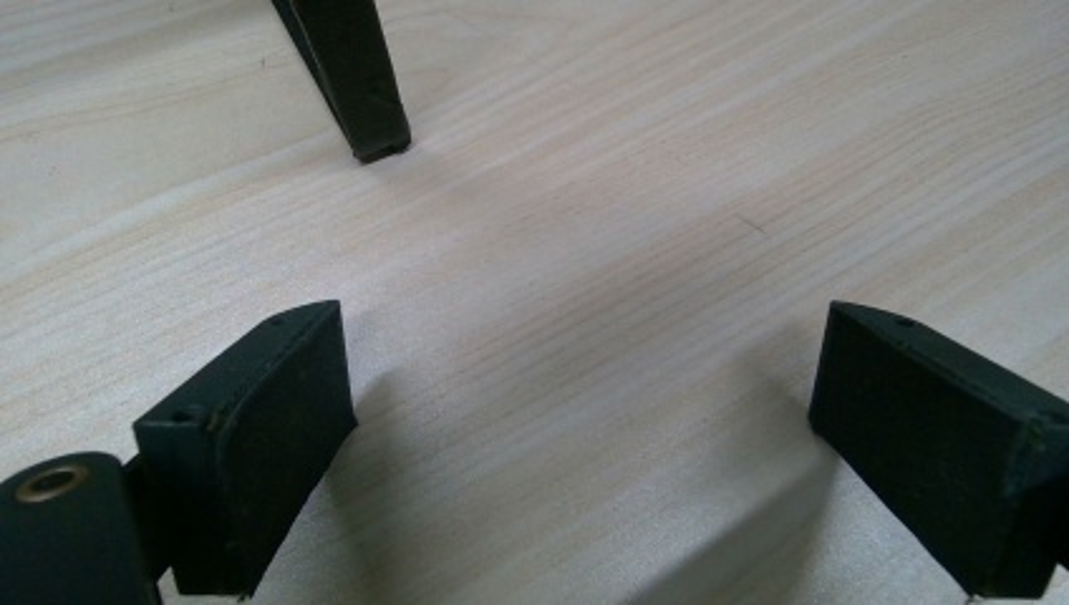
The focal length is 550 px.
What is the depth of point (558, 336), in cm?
11.6
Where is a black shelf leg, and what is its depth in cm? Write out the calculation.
Location: (351, 81)
Opposite edges: (319, 85), (387, 51)
Size in pixels = sqrt((387 - 319)^2 + (85 - 51)^2) = 76 px
Real size ≈ 1.6 cm
Depth = focal length * real size / size in pixels = 550 * 1.6 / 76 = 11.6 cm
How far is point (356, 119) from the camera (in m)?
0.119
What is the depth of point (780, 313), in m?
0.119
